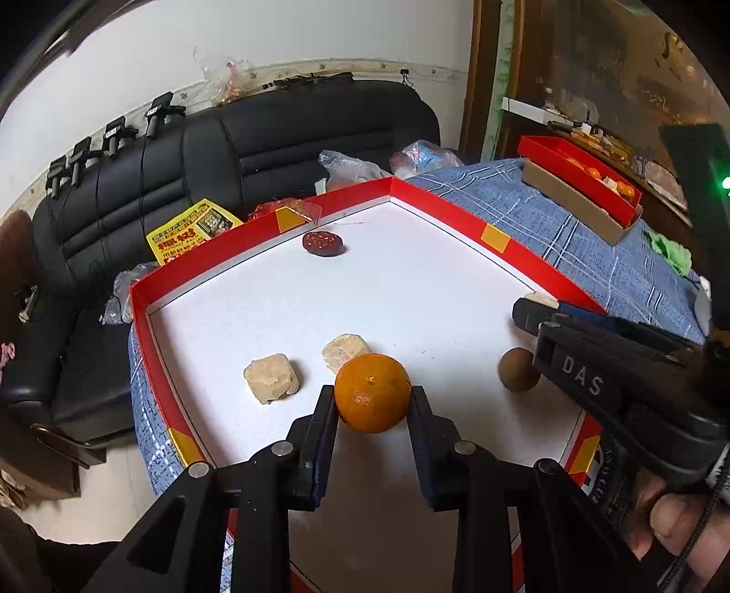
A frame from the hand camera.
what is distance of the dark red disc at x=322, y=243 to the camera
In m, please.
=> approx. 0.202 m
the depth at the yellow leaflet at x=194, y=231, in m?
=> approx. 0.642 m
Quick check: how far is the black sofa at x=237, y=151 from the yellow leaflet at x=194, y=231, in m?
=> approx. 0.366 m
